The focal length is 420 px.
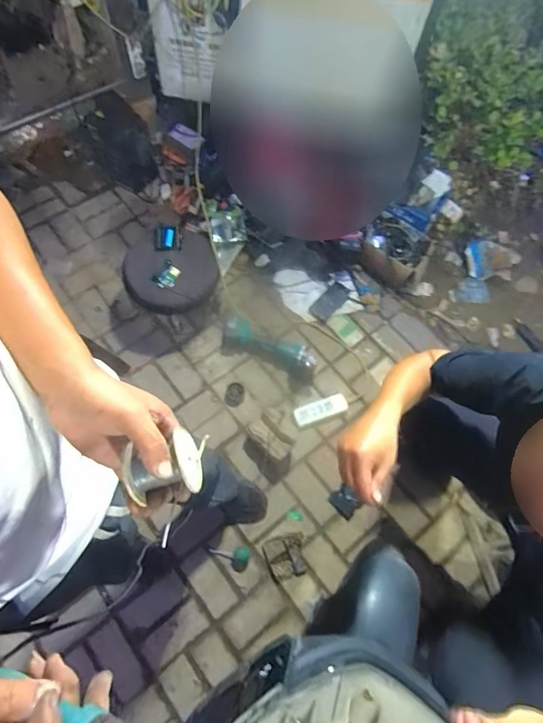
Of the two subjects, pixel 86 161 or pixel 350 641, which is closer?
pixel 350 641

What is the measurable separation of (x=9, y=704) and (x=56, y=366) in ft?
0.731

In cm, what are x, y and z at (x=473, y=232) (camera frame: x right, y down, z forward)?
(83.5, -53.3, 177.0)

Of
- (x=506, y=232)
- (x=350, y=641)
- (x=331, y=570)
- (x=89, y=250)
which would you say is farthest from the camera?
(x=506, y=232)

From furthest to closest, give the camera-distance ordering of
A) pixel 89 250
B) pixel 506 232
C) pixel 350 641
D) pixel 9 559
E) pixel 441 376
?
pixel 506 232 → pixel 89 250 → pixel 441 376 → pixel 350 641 → pixel 9 559

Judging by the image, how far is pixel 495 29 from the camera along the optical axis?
1.642m

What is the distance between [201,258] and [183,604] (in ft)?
3.410

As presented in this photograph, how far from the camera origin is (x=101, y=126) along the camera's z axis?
160.2 centimetres

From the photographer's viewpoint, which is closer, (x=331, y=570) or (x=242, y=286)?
(x=331, y=570)

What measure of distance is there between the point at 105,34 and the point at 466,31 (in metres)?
1.363

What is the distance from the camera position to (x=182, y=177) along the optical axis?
175.9 cm

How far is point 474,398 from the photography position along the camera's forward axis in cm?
76.9

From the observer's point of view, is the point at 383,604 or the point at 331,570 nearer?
the point at 383,604

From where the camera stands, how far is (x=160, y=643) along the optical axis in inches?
42.71

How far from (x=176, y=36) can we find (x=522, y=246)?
4.974ft

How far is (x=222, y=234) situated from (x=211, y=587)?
1.213 metres

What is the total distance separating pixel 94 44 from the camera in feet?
5.153

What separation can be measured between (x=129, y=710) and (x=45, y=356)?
1.165 metres

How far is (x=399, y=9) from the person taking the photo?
1187 millimetres

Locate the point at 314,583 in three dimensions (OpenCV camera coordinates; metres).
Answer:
(0.122, 0.630, 1.184)

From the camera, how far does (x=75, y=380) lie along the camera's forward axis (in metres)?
0.333

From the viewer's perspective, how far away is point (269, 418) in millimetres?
1284

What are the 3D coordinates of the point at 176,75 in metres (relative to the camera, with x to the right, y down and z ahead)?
(-0.325, -0.978, 1.439)
